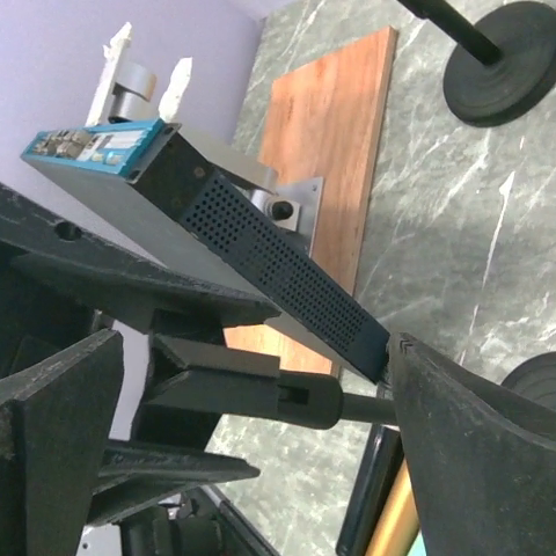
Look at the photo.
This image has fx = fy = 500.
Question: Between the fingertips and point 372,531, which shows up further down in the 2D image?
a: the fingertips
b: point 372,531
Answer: b

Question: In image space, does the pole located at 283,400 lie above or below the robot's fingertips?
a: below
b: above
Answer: a

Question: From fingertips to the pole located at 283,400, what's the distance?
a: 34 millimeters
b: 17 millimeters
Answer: a

